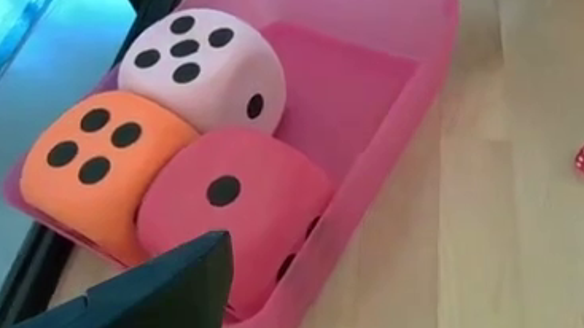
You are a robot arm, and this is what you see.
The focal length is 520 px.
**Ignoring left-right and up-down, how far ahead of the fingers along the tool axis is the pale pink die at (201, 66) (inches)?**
8

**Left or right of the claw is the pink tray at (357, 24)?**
left

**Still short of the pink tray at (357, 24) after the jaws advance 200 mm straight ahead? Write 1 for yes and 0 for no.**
1

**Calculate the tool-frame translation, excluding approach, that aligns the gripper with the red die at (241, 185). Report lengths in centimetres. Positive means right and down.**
(-7, 4)

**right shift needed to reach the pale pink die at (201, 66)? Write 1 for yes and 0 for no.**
0

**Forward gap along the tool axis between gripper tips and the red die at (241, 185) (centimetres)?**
13

